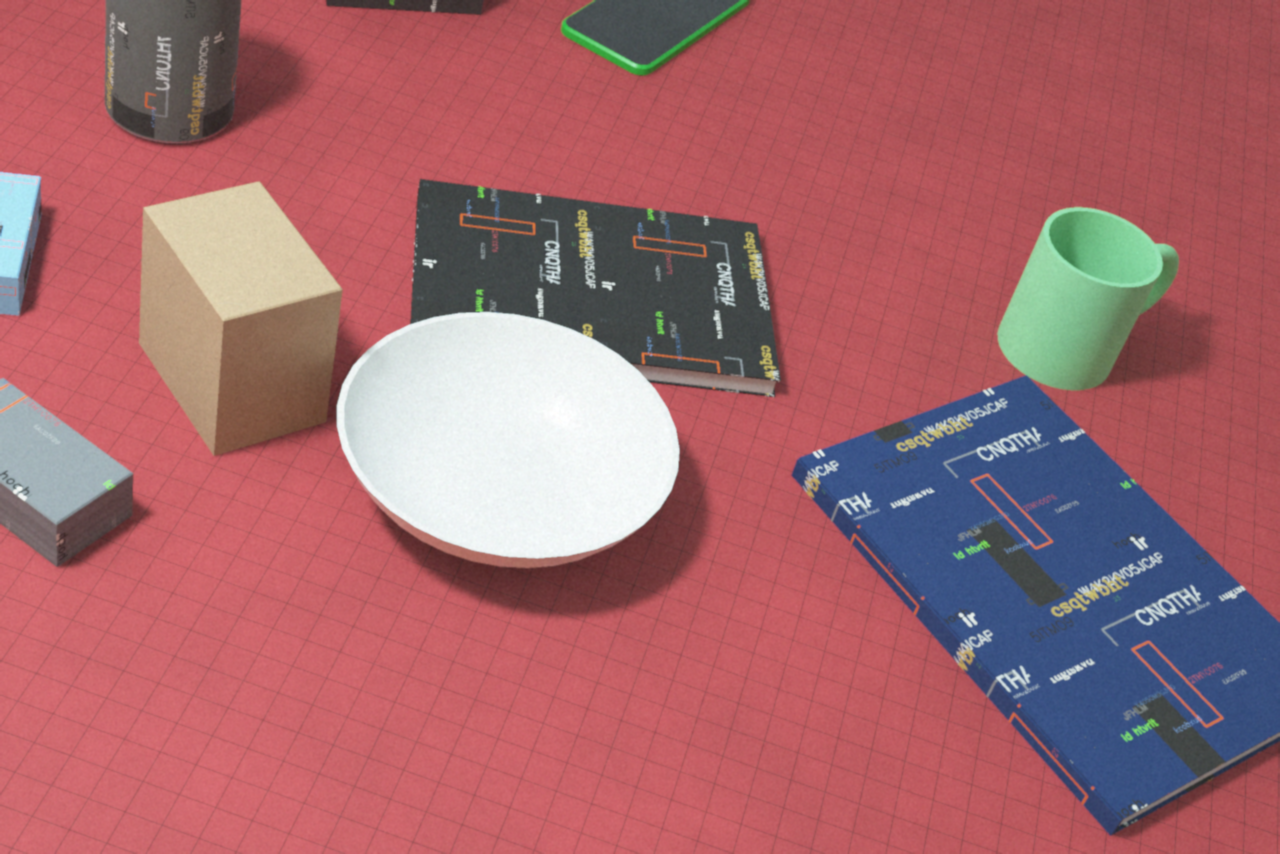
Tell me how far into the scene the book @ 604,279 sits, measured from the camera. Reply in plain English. Depth: 107.5 cm.
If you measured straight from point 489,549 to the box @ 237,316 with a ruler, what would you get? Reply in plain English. Best guess: 15.8 cm.
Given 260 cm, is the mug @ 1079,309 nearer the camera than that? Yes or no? Yes
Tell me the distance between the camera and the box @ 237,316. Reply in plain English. Depth: 87.9 cm.
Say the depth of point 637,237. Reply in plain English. About 110.8 cm.
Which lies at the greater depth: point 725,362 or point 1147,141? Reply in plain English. Point 1147,141 is the more distant one.
